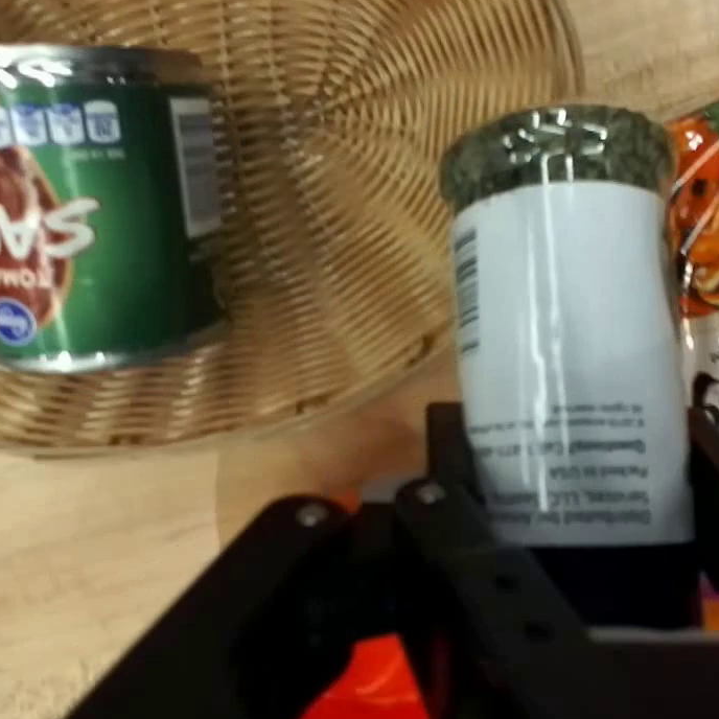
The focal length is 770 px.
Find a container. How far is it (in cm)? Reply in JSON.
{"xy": [557, 176], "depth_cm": 13.6}
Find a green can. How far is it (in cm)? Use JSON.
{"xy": [78, 121], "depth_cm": 17.1}
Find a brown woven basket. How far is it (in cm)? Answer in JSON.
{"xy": [390, 69], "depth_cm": 23.4}
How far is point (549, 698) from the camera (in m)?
0.07
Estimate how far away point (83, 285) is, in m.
0.18
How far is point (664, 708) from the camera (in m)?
0.08
